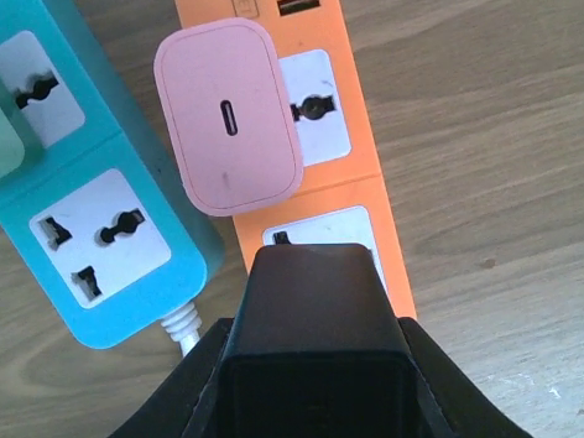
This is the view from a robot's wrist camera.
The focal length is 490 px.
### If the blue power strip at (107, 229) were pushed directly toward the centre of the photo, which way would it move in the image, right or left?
Right.

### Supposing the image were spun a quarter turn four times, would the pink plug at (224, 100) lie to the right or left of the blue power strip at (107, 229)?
Right.

